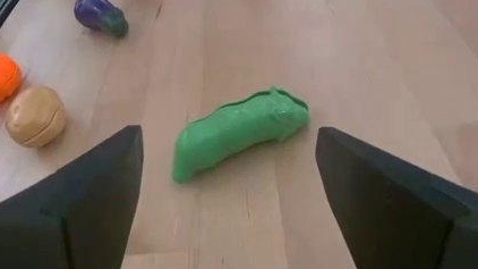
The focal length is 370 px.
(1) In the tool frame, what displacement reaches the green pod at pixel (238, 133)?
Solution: 1.2cm right / 5.1cm down / 10.4cm forward
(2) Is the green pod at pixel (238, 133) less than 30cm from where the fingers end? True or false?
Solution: True
